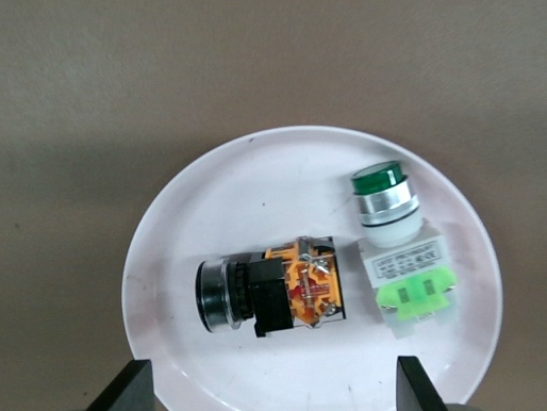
gripper too close to the white plate located at (226, 184). which way should it move sideways, left or right?
(a) right
(b) left
(a)
In this photo, which way must the white plate located at (226, 184) travel vertically to reach the orange switch: up or down?
(a) up
(b) down
(b)
